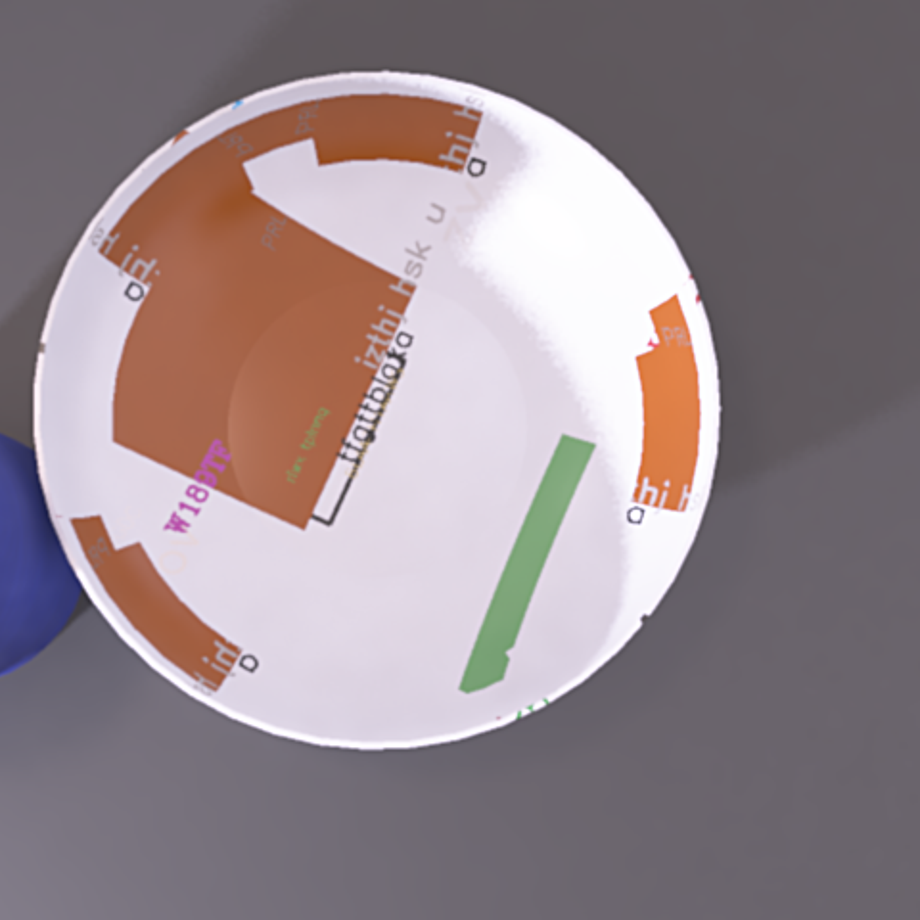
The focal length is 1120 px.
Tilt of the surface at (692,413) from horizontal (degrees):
72 deg
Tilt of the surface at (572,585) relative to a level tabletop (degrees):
43 deg
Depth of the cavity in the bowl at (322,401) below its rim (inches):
2.1 inches
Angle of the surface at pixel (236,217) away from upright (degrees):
48 deg
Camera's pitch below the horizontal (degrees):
82 deg
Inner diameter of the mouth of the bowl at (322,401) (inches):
7.6 inches
